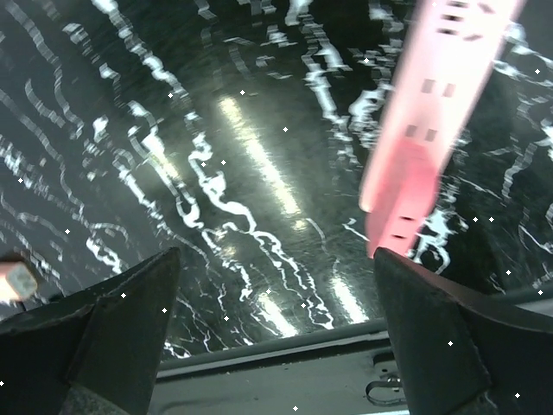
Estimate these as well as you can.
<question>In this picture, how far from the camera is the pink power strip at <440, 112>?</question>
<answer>20.2 cm.</answer>
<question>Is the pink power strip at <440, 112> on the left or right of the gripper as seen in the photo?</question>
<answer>Right.</answer>
